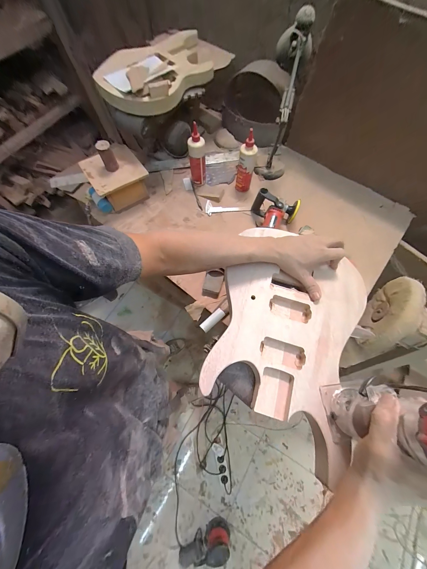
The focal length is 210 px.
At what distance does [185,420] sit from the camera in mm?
1238

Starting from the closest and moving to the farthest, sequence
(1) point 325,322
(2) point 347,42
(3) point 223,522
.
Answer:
(1) point 325,322
(2) point 347,42
(3) point 223,522

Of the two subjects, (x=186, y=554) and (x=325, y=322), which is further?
(x=186, y=554)

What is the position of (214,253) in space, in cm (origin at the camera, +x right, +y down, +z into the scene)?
(0.2, -5.5, 37.4)

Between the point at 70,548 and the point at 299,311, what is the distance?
0.42 metres

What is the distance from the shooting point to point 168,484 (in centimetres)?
111.2

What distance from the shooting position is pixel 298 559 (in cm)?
23.9

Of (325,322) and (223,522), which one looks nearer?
(325,322)

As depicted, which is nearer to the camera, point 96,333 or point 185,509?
point 96,333

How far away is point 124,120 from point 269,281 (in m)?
0.78

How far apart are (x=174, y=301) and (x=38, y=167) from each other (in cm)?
121.4

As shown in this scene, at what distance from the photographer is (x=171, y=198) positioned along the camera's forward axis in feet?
3.04

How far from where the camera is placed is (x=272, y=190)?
97.2 centimetres

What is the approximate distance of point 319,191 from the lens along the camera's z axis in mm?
981

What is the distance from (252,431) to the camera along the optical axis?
47.38 inches

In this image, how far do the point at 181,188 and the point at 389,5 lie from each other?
0.77 metres

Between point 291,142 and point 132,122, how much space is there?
0.76 meters

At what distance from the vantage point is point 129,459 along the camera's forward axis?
0.27 meters

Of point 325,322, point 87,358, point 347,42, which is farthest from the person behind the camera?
point 347,42

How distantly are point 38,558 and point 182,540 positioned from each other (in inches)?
54.54

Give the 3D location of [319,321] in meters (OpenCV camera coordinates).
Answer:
(0.206, 0.072, 0.414)

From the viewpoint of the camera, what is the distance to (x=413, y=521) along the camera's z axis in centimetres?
103.3

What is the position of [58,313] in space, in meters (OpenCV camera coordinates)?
(-0.160, 0.030, 0.219)
